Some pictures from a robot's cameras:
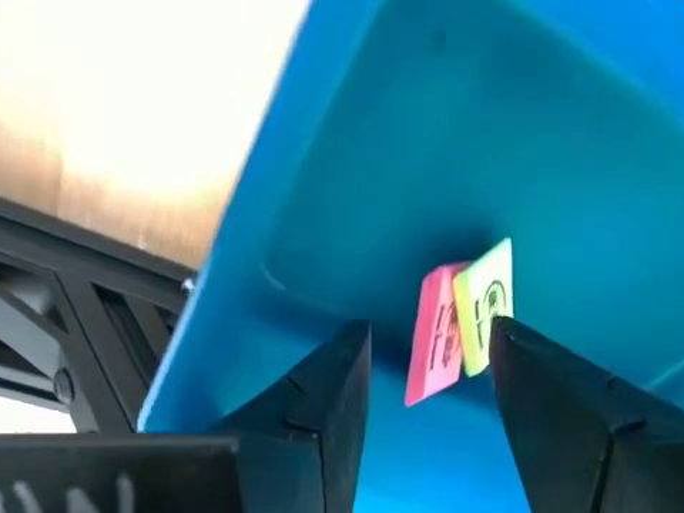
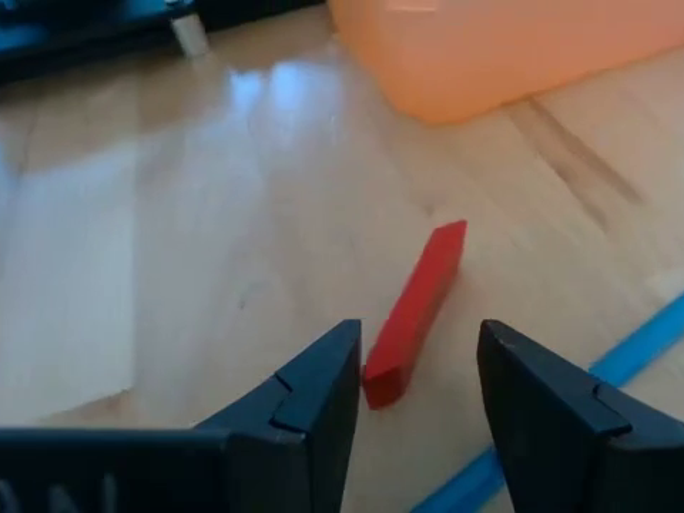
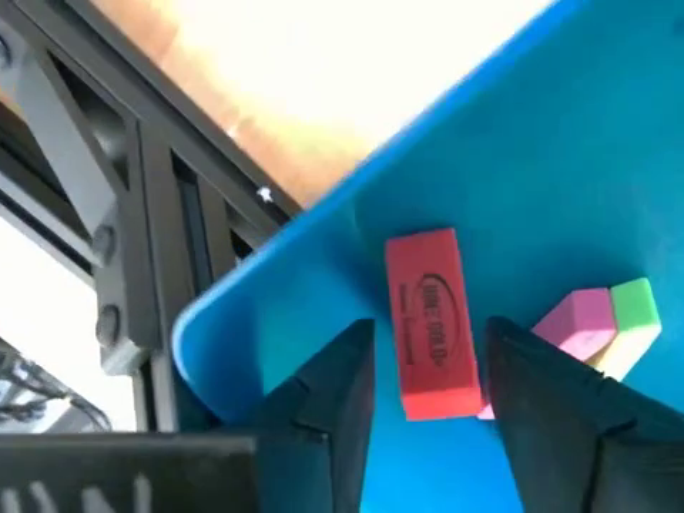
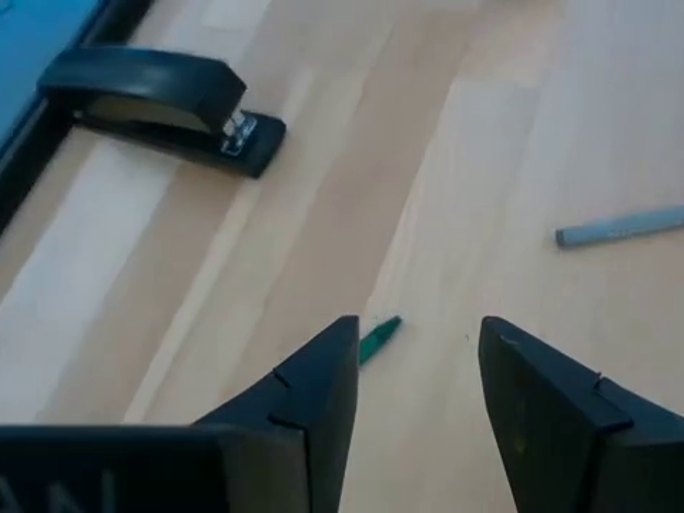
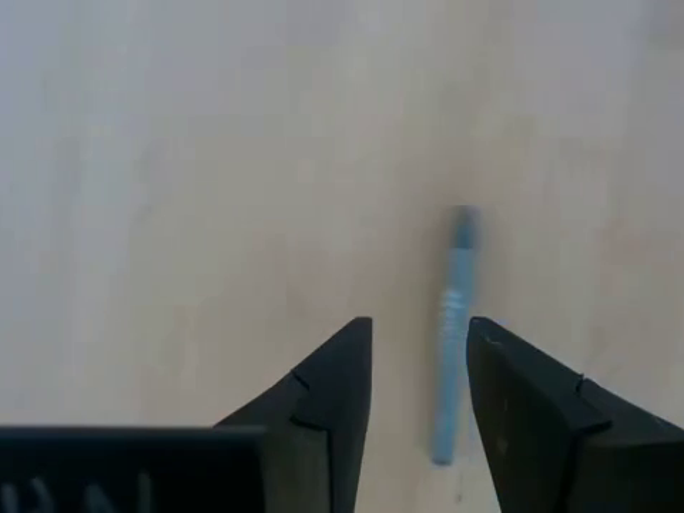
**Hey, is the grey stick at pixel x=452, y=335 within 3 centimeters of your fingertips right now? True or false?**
False

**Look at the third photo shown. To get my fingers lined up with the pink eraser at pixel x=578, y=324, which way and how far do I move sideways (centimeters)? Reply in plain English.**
Approximately 4.2 centimeters to the right.

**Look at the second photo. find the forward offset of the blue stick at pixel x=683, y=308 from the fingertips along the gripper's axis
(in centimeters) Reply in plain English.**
1.2 centimeters forward.

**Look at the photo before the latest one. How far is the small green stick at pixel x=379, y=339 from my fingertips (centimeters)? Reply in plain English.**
Around 9.4 centimeters to the small green stick at pixel x=379, y=339.

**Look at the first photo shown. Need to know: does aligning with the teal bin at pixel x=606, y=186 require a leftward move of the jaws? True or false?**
False

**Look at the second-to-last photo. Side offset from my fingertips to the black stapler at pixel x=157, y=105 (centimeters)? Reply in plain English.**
Roughly 11.8 centimeters to the left for the black stapler at pixel x=157, y=105.

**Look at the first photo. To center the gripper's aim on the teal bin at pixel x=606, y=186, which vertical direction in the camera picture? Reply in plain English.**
Shift up.

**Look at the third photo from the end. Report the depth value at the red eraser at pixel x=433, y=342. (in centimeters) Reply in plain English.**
About 11.2 centimeters from the camera.

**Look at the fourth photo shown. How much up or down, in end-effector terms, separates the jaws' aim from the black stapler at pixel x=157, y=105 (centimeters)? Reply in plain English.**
5.1 centimeters up relative to the gripper axis.

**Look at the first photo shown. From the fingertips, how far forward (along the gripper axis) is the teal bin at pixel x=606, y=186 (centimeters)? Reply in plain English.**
4.5 centimeters from the fingertips.

